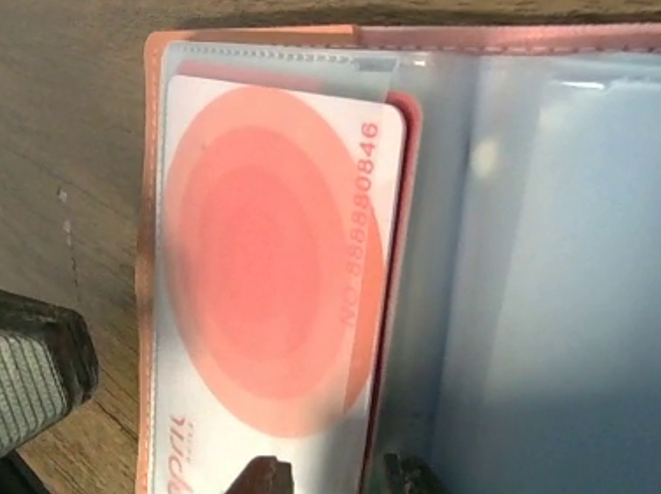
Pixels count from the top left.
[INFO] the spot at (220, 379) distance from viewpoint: 11.6 cm
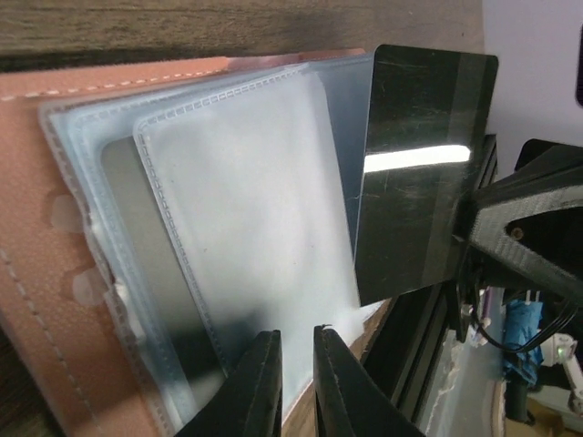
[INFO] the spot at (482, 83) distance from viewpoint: 11.9 cm
